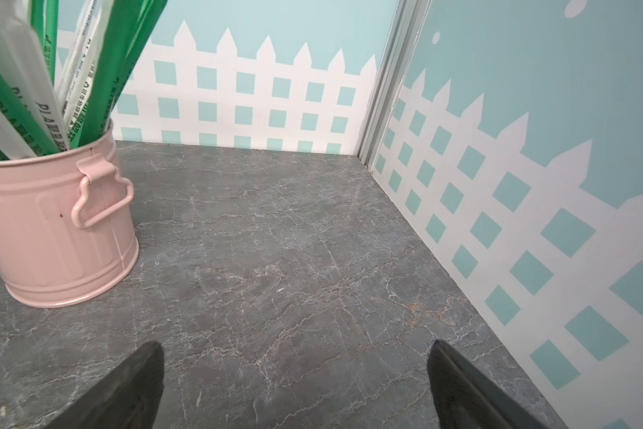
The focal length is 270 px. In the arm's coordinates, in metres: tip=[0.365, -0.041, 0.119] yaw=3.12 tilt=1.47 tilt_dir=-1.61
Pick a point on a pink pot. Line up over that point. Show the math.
Pink pot: at (32, 234)
Where the gripper would land: below the picture
Offset right in the picture ≈ -0.161 m
Offset up in the picture ≈ 0.078 m
Picture right, in the arm's axes = (cos(yaw), sin(yaw)) = (cos(3.12), sin(3.12)) = (-1.000, 0.022)
Picture up, in the arm's axes = (-sin(yaw), cos(yaw)) = (-0.022, -1.000)
Move = offset right × picture right + offset up × picture up = -0.161 × (-1.000, 0.022) + 0.078 × (-0.022, -1.000) = (0.159, -0.082) m
Target = tip + move = (0.365, -0.041) + (0.159, -0.082) = (0.524, -0.123) m
Length of the move = √(0.159² + (-0.082)²) = 0.179 m
Lined up already (within 0.02 m)? 0.179 ≥ 0.02, so no
